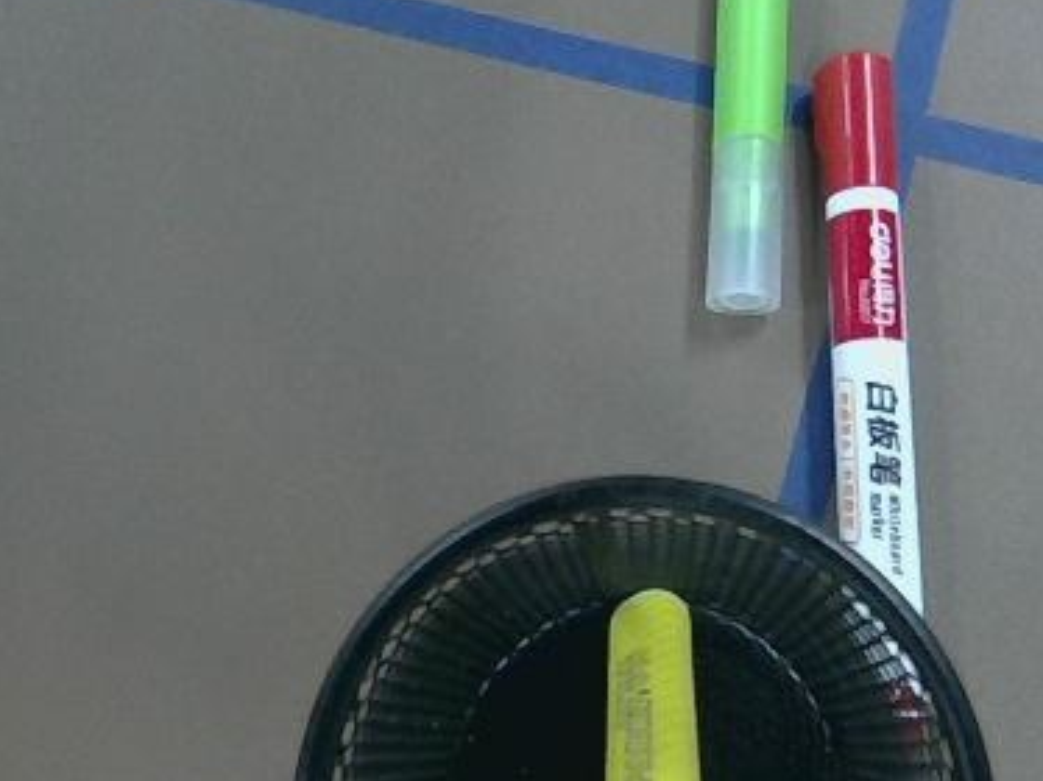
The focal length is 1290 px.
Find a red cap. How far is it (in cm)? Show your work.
Position in the image: (851, 90)
Edges: (816, 126), (893, 118)
Size in the image = sqrt((893 - 816)^2 + (126 - 118)^2) = 77 px
True size: about 1.6 cm
Distance from the camera = focal length * true size / size in the image = 1290 * 1.6 / 77 = 26.8 cm
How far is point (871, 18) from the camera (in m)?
0.292
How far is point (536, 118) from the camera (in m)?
0.292
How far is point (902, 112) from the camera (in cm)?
28.7
